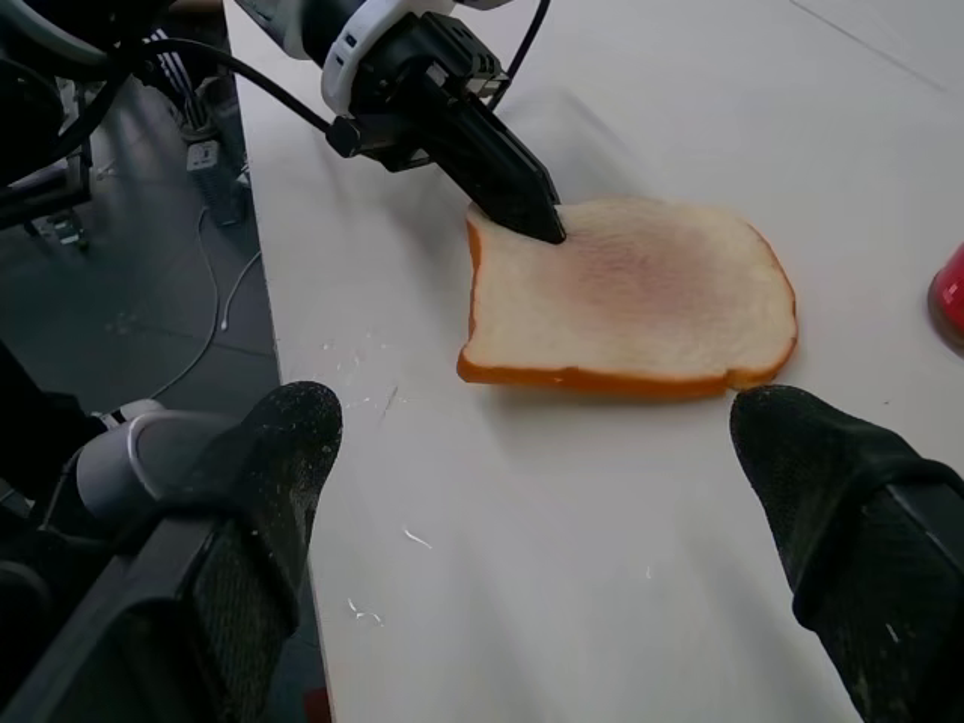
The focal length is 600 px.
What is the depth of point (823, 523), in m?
0.074
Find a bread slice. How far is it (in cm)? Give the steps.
Location: (665, 300)
Opposite edges: (473, 285), (794, 308)
Span in pixels = sqrt((794 - 473)^2 + (308 - 285)^2) = 322 px
True span ≈ 13.8 cm
Depth = focal length * true span / span in pixels = 600 * 13.8 / 322 = 25.7 cm
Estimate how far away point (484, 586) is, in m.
0.211
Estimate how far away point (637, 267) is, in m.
0.271
